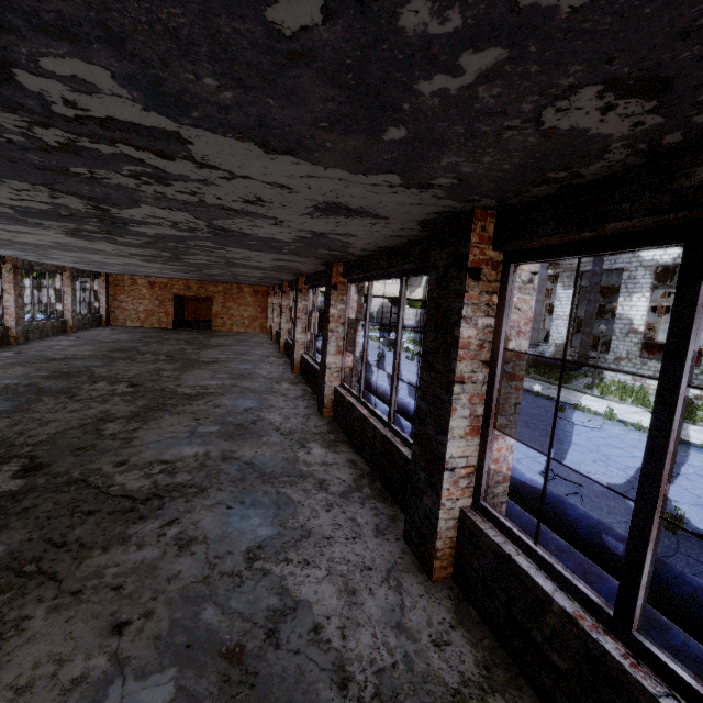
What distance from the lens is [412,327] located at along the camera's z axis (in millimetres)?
52875

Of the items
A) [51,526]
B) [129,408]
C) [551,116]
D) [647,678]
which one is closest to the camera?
[551,116]

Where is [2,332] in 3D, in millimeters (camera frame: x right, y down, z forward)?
(-12449, -686, 12547)

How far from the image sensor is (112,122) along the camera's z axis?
175cm

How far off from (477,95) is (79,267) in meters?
21.0

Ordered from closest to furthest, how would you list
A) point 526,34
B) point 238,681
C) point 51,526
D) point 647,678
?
1. point 526,34
2. point 647,678
3. point 238,681
4. point 51,526

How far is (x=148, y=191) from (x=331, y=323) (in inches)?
176

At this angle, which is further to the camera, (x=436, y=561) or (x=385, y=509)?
(x=385, y=509)

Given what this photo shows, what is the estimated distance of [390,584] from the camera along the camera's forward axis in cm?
307

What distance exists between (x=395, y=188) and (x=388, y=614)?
10.5ft

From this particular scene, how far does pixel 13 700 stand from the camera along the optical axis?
6.64 ft

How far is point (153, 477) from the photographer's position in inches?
179

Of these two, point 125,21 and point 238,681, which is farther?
point 238,681

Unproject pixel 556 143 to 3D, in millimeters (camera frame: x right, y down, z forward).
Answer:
(949, -964, 1628)

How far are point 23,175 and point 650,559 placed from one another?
4849mm

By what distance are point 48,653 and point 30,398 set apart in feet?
22.5

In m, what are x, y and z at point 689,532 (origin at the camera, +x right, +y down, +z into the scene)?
(5.94, 3.18, 6.18)

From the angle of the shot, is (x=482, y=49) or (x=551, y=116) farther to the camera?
(x=551, y=116)

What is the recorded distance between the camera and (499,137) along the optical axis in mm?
1616

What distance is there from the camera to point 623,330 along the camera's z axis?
20.7 meters

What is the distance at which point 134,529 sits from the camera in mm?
3527

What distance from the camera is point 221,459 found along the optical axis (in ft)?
17.0

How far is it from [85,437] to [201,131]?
5.71m
